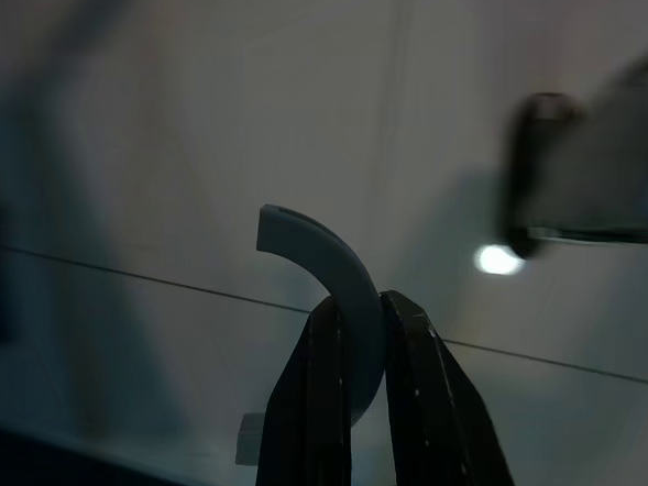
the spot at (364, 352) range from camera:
9.5 cm
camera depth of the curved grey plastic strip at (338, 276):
9.5 cm
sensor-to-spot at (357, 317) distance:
9.5 cm
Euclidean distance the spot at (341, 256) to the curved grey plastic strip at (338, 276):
0.4 cm
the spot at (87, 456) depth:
89.9 cm
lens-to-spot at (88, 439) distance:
96.0 cm
